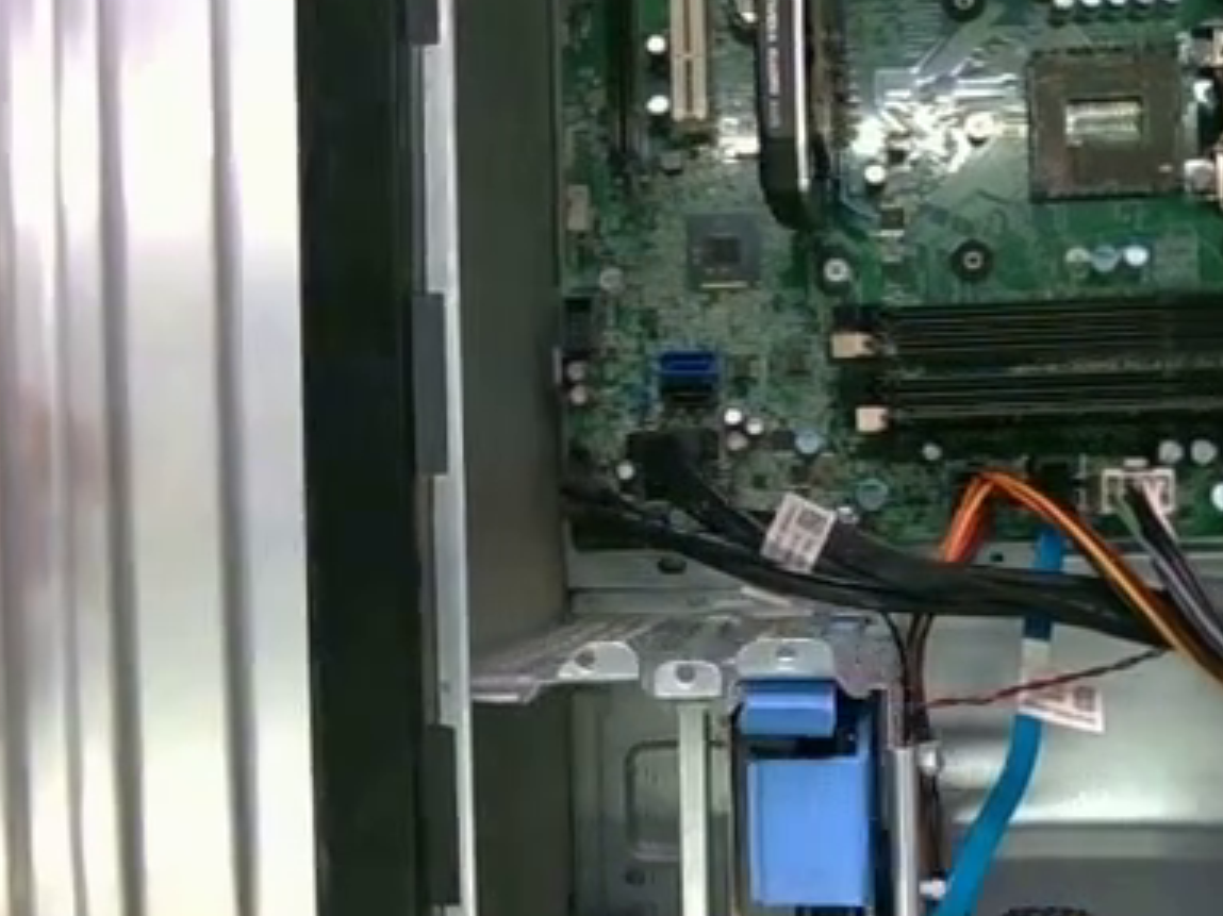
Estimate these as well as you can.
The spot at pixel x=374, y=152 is 17.4 cm above the table.
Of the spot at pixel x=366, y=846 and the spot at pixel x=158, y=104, the spot at pixel x=158, y=104 is lower.
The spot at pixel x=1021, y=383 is 2.4 cm above the table.
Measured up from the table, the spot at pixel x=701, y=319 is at 1.7 cm.
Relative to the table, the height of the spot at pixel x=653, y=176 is 1.6 cm.
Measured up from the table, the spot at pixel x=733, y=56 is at 1.9 cm.
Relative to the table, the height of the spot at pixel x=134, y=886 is 0.0 cm.
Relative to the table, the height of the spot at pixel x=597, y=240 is 1.7 cm.
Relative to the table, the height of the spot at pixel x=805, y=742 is 15.1 cm.
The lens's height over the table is 38.2 cm.
